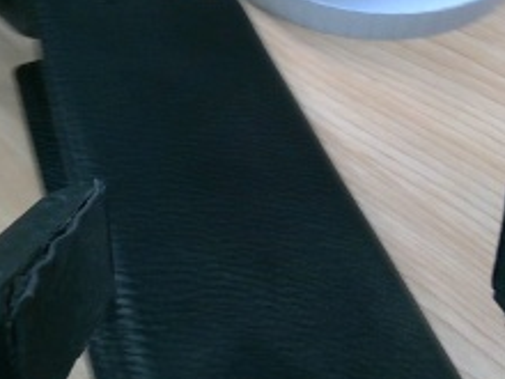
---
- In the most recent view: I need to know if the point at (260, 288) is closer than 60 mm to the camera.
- no
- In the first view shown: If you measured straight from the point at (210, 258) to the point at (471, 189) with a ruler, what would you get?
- about 109 mm
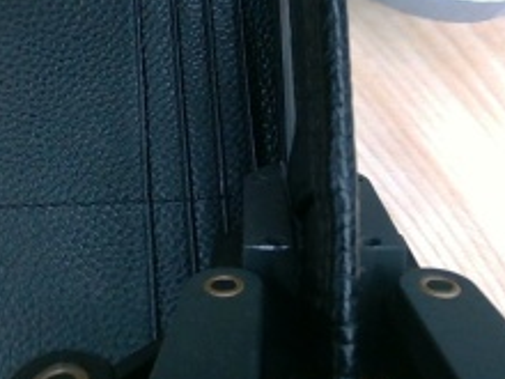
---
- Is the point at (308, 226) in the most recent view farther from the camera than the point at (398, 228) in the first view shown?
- no
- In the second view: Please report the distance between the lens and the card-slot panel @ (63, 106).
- about 127 mm
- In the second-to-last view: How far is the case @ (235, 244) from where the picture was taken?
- about 139 mm
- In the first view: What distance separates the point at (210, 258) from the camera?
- about 133 mm
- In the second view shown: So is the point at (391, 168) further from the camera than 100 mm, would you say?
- yes
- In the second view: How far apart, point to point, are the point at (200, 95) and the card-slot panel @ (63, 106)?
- about 37 mm
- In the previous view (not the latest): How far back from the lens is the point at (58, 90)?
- about 140 mm
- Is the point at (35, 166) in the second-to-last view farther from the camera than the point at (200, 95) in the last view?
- yes
